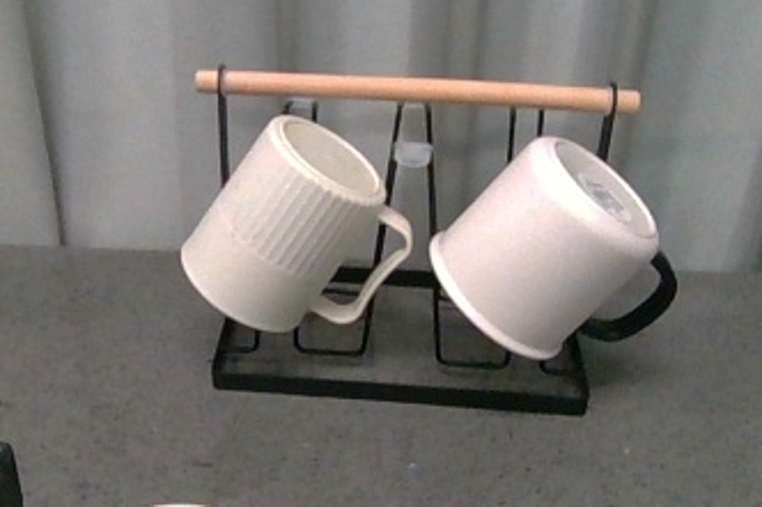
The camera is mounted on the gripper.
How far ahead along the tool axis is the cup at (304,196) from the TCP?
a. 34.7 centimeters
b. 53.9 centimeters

a

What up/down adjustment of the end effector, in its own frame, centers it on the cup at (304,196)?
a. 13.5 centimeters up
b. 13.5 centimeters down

b

